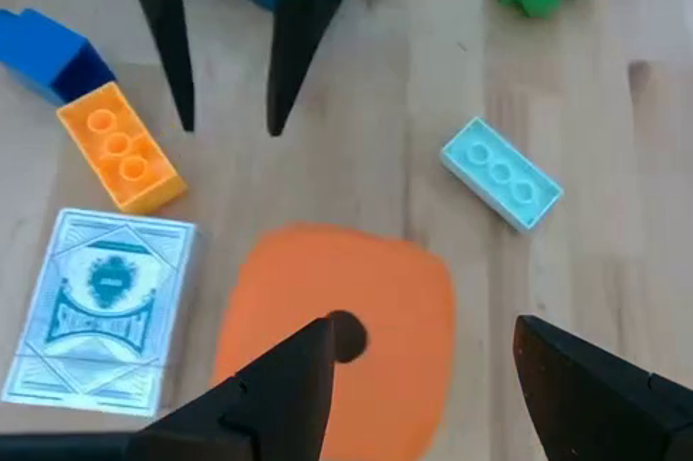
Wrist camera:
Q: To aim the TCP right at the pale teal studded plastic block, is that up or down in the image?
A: Up.
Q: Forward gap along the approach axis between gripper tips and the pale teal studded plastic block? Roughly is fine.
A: 16 cm.
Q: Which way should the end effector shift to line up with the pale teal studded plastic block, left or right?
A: Right.
